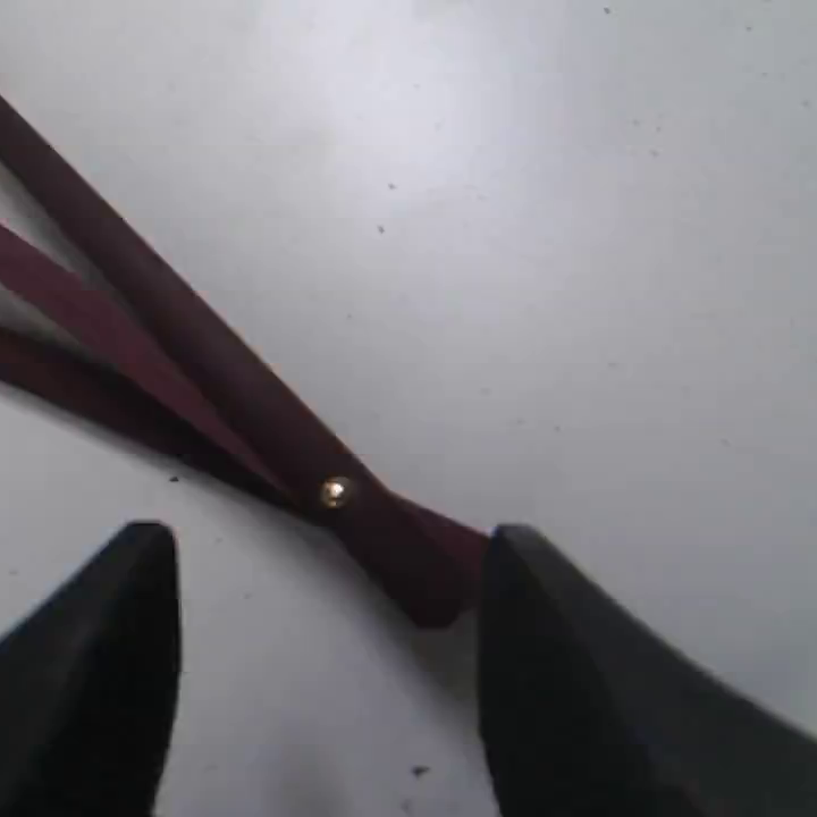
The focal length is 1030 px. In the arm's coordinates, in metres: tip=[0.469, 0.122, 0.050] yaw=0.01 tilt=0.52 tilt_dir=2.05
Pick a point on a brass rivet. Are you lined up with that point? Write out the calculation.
Brass rivet: pixel (334, 491)
Going straight down, the gripper lands at: (413, 562)
Gap right in the image ≈ -0.014 m
Gap up in the image ≈ 0.012 m
Image right, in the arm's axes = (cos(yaw), sin(yaw)) = (cos(0.01), sin(0.01)) = (1.000, 0.010)
Image up, in the arm's axes = (-sin(yaw), cos(yaw)) = (-0.010, 1.000)
Move = gap right × image right + gap up × image up = -0.014 × (1.000, 0.010) + 0.012 × (-0.010, 1.000) = (-0.014, 0.012) m
Target = tip + move = (0.469, 0.122) + (-0.014, 0.012) = (0.455, 0.134) m
Length of the move = √((-0.014)² + 0.012²) = 0.018 m
Lined up (within 0.02 m)? 0.018 < 0.02, so yes
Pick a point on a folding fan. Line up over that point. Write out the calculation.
Folding fan: pixel (101, 318)
Going straight down, the gripper lands at: (413, 562)
Gap right in the image ≈ -0.060 m
Gap up in the image ≈ 0.045 m
Image right, in the arm's axes = (cos(yaw), sin(yaw)) = (cos(0.01), sin(0.01)) = (1.000, 0.010)
Image up, in the arm's axes = (-sin(yaw), cos(yaw)) = (-0.010, 1.000)
Move = gap right × image right + gap up × image up = -0.060 × (1.000, 0.010) + 0.045 × (-0.010, 1.000) = (-0.060, 0.044) m
Target = tip + move = (0.469, 0.122) + (-0.060, 0.044) = (0.409, 0.166) m
Length of the move = √((-0.060)² + 0.044²) = 0.074 m
Lined up already (within 0.02 m)? 0.074 ≥ 0.02, so no
